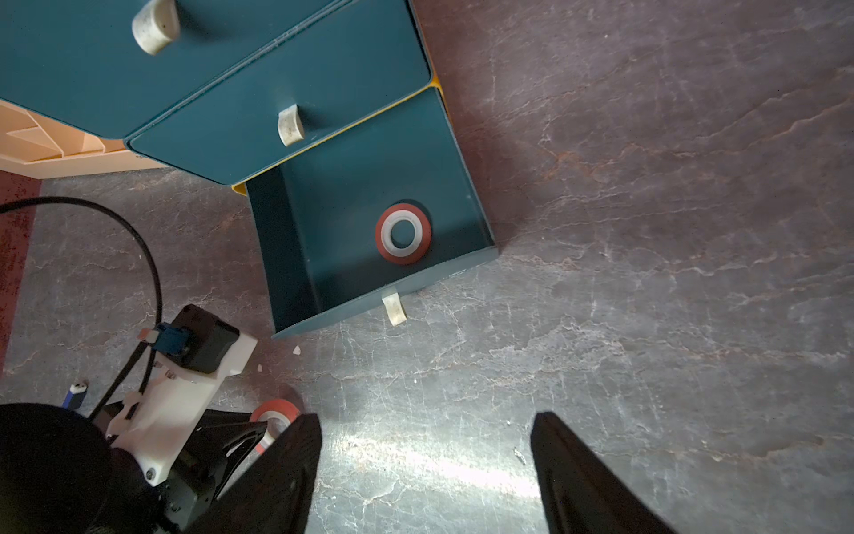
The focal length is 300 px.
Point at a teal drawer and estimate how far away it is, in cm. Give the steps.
Location: (351, 63)
Edges: (161, 161), (417, 29)
Apparent size = sqrt((417 - 161)^2 + (161 - 29)^2) = 288 px
True size: about 18.5 cm
Distance = focal length * true size / apparent size = 300 * 18.5 / 288 = 19.3 cm
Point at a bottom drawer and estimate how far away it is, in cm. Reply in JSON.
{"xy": [321, 199], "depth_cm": 31.0}
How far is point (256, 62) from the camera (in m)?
0.160
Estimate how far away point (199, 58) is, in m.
0.150
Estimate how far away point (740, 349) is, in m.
0.204
